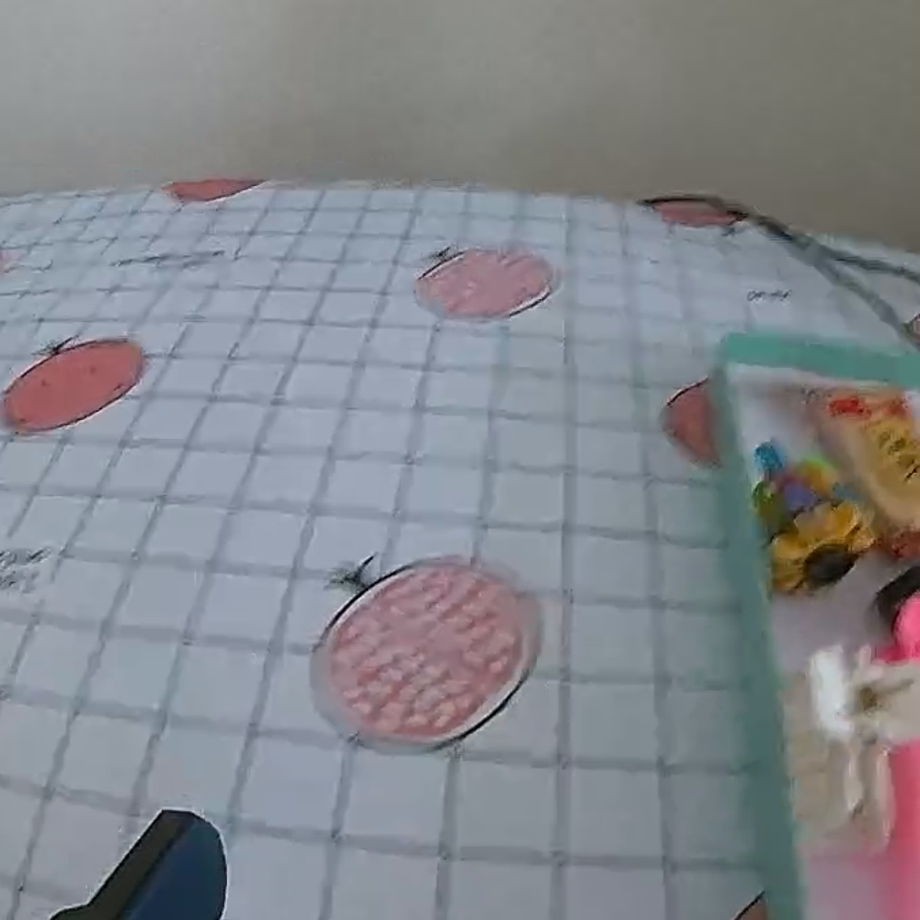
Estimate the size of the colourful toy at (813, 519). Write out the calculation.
Actual size ≈ 4.2 cm
Opposite edges: (800, 460), (829, 586)
Size in the image = sqrt((829 - 800)^2 + (586 - 460)^2) = 129 px
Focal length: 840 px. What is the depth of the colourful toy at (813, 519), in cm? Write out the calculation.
Depth = focal length * actual size / size in the image = 840 * 4.2 / 129 = 27.3 cm
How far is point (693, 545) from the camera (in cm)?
29.1
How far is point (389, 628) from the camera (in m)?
0.255
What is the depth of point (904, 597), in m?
0.254
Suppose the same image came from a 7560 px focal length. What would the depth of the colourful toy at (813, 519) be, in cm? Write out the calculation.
Depth = focal length * actual size / size in the image = 7560 * 4.2 / 129 = 246.1 cm
